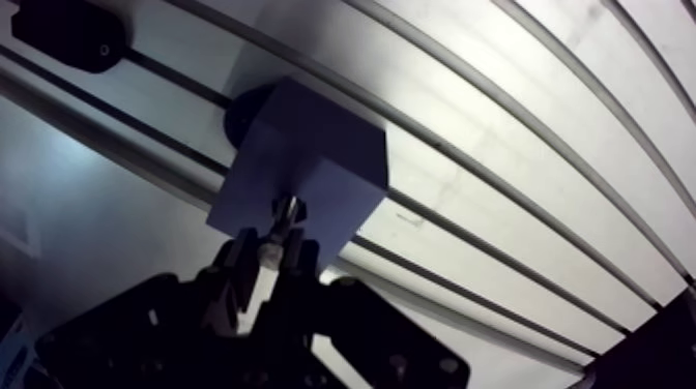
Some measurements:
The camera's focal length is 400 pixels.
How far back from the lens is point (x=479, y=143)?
about 25.0 cm
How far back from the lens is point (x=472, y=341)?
about 35.4 cm
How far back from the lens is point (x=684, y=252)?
about 28.9 cm
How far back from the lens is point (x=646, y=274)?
about 31.0 cm
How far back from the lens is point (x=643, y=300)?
about 33.3 cm
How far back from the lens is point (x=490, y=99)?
about 23.2 cm
